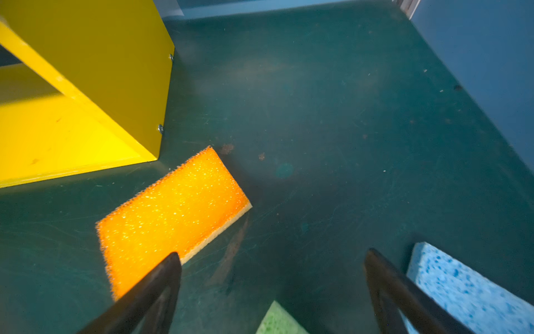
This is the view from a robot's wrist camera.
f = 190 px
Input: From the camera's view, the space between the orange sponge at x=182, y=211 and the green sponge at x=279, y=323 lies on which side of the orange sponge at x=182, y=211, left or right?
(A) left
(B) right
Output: B
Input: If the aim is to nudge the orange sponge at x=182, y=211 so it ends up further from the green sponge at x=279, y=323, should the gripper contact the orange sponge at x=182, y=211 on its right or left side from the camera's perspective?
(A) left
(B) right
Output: B
